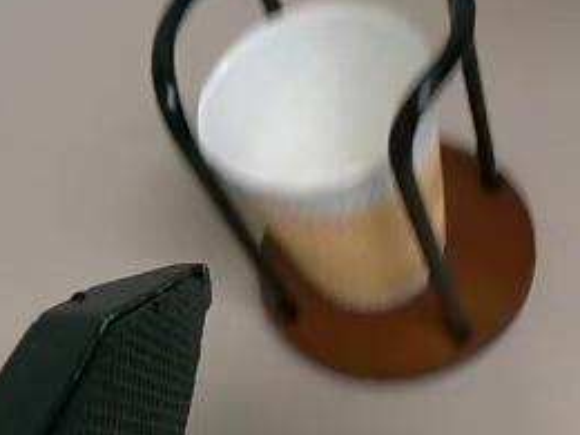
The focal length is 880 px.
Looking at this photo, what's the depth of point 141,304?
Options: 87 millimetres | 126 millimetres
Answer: 87 millimetres
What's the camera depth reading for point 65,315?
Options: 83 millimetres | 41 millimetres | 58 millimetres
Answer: 83 millimetres
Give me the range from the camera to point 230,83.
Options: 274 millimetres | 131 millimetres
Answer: 274 millimetres
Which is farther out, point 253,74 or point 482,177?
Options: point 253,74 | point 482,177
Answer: point 482,177
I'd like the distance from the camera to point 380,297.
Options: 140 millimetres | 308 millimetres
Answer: 308 millimetres
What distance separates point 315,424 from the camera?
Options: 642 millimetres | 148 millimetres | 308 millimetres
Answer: 308 millimetres
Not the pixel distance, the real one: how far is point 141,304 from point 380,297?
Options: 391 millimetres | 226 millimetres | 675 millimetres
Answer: 226 millimetres
